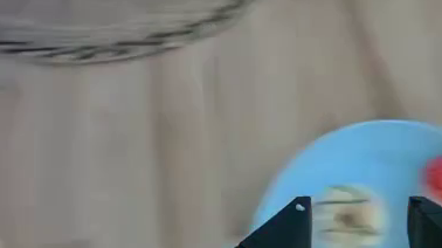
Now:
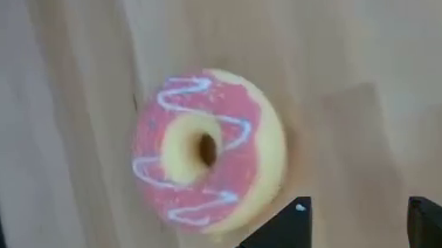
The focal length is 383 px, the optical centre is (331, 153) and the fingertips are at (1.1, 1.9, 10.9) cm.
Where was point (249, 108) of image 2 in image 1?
out of view
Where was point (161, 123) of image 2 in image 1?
out of view
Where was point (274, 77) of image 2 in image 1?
[9, 227]
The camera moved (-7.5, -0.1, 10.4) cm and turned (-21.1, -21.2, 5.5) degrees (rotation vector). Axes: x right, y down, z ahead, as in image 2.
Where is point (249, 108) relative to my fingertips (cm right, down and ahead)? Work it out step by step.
Same point in image 1: out of view, so can't triangulate
Depth ≈ 17.7 cm
Right of the camera = (x - centre x) · depth / focal length = (249 - 331) · 17.7 / 383 = -3.8 cm
Down from the camera = (y - centre y) · depth / focal length = (108 - 153) · 17.7 / 383 = -2.1 cm
From the fingertips = (right, down, depth) - fingertips = (-3.8, -2.1, 17.7) - (1.1, 1.9, 10.9) = (-4.9, -4.0, 6.8) cm
If I closed now, would that point be between the fingertips? no
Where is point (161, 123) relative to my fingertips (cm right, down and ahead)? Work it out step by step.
Same point in image 1: out of view, so can't triangulate
Depth ≈ 18.6 cm
Right of the camera = (x - centre x) · depth / focal length = (161 - 331) · 18.6 / 383 = -8.3 cm
Down from the camera = (y - centre y) · depth / focal length = (123 - 153) · 18.6 / 383 = -1.5 cm
From the fingertips = (right, down, depth) - fingertips = (-8.3, -1.5, 18.6) - (1.1, 1.9, 10.9) = (-9.4, -3.4, 7.7) cm
If I closed now, would that point be between the fingertips? no
